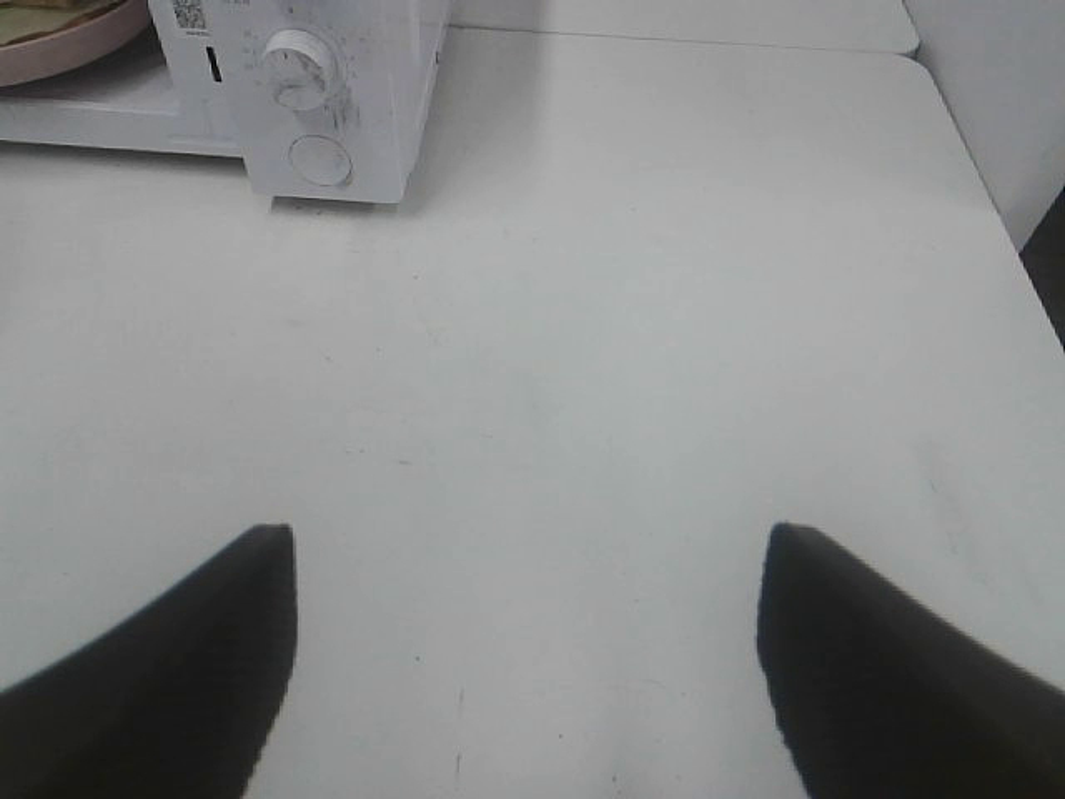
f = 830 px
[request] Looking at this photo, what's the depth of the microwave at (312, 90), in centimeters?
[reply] Around 44.0 centimeters.
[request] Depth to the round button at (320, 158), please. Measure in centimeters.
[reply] Around 49.4 centimeters.
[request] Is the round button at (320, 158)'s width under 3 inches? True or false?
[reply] True.
